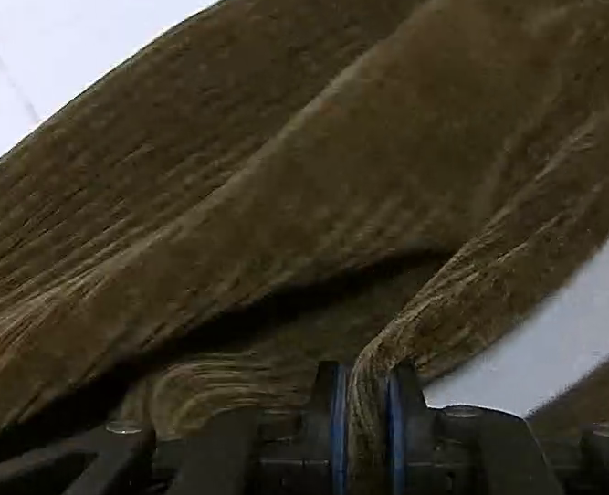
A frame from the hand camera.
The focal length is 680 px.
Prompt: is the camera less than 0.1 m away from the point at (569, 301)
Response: no

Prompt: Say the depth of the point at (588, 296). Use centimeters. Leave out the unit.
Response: 21.2

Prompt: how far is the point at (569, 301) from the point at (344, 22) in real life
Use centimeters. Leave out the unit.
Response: 12.7

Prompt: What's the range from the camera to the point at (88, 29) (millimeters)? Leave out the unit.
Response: 259

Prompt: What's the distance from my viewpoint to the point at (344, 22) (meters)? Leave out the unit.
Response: 0.239

